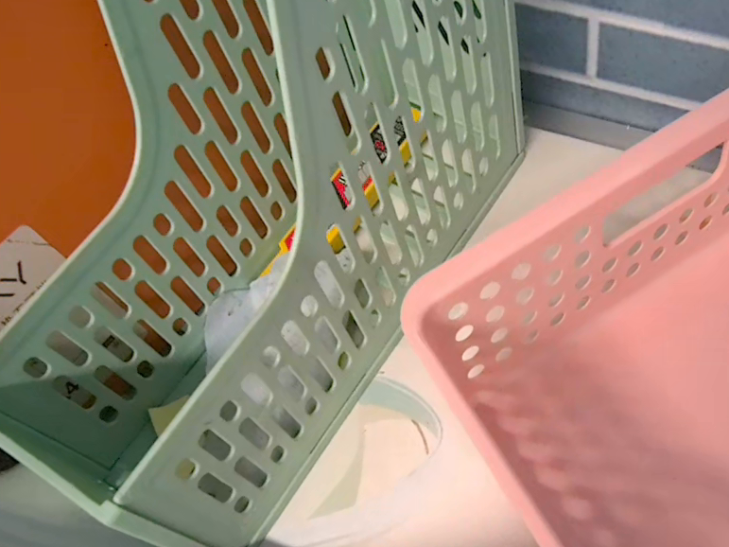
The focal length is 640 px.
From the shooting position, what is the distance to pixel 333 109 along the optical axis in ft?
0.79

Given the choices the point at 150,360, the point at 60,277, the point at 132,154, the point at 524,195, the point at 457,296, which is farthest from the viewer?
the point at 524,195

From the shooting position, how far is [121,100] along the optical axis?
11.55 inches

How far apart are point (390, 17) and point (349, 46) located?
0.81 inches

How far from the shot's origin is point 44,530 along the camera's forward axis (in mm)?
332

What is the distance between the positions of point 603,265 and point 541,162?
0.10 m

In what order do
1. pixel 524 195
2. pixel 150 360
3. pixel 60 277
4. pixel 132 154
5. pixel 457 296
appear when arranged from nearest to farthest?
pixel 457 296 → pixel 60 277 → pixel 132 154 → pixel 150 360 → pixel 524 195

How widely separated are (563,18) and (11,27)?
0.821 feet

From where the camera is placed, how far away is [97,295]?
30.1 centimetres

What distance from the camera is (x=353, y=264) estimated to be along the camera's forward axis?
0.933 ft

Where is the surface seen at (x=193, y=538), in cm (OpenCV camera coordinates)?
(-6.6, 9.9, 26.2)

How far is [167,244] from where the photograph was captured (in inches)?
12.33

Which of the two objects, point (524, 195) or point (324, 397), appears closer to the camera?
point (324, 397)

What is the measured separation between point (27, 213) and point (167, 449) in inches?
4.08

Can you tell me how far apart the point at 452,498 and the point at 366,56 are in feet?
0.56

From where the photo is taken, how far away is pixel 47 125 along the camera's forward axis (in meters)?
0.28

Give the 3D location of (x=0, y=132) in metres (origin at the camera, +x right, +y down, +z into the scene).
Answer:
(-0.119, -0.040, 0.269)

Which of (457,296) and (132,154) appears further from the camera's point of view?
(132,154)

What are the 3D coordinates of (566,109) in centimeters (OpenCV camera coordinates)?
(12.8, -9.4, 40.3)

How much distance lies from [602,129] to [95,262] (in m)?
0.28

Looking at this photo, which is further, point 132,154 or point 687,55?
point 687,55

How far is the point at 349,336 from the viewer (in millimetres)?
299

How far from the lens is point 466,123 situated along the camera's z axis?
0.31 meters
